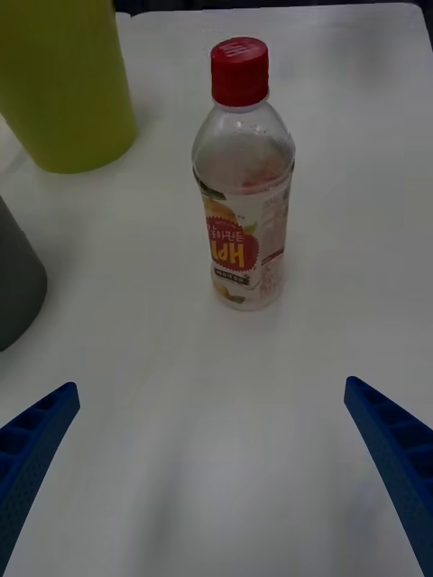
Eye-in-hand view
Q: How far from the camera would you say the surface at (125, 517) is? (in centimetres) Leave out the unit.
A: 25
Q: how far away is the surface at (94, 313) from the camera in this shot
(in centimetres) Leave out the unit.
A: 35
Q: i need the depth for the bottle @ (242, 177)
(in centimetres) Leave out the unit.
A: 21
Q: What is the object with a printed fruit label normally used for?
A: Holding a drink
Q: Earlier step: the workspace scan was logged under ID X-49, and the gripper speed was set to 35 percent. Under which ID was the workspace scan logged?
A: The workspace scan was logged under ID X-49.
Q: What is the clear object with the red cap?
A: It is a plastic drink bottle.
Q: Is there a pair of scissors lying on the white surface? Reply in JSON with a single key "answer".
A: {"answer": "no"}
